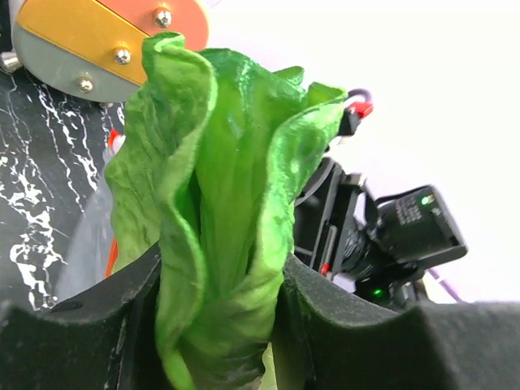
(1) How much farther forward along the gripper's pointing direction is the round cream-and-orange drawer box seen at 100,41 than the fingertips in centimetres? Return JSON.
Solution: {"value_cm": 33.7}
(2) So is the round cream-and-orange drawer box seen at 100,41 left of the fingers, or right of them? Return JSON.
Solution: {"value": "left"}
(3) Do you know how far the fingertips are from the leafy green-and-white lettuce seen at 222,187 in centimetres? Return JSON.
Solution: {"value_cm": 7.1}
